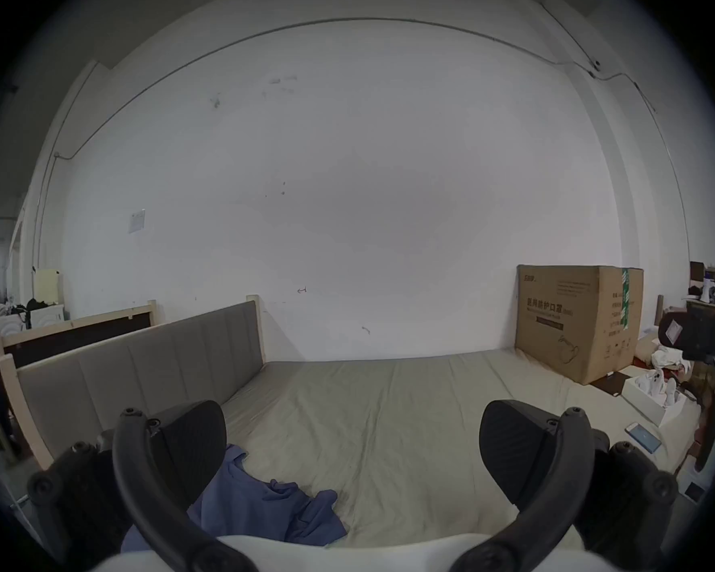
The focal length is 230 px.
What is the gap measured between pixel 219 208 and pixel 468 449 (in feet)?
5.268

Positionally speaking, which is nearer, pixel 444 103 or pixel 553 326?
pixel 553 326

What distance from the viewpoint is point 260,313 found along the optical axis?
3.939 feet

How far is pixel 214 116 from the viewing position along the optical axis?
113.1cm

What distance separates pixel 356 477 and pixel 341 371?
0.648 meters

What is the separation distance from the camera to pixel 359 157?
113.5cm

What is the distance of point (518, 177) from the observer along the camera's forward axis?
110.6cm

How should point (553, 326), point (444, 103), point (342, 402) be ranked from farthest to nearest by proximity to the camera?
1. point (444, 103)
2. point (553, 326)
3. point (342, 402)

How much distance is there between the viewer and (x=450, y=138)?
1.109 metres

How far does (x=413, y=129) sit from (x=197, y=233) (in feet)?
4.734

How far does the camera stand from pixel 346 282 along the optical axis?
1180 millimetres

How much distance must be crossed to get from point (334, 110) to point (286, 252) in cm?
91.9

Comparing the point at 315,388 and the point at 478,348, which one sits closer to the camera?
the point at 315,388

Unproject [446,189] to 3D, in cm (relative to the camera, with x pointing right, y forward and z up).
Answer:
(48.8, 113.3, 52.9)

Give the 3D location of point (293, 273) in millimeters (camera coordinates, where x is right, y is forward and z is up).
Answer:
(-336, 1183, 69)

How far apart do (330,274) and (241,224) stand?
1.959 feet

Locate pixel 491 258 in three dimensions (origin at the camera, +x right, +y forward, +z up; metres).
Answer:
(0.756, 1.151, 0.163)

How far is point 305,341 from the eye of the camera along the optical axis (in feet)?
3.949

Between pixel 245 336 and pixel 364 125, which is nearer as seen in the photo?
pixel 245 336

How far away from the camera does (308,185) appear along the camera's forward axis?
115.2 cm

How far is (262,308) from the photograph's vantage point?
1.199m

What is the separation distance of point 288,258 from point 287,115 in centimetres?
91.5

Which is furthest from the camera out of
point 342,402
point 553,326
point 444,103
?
point 444,103
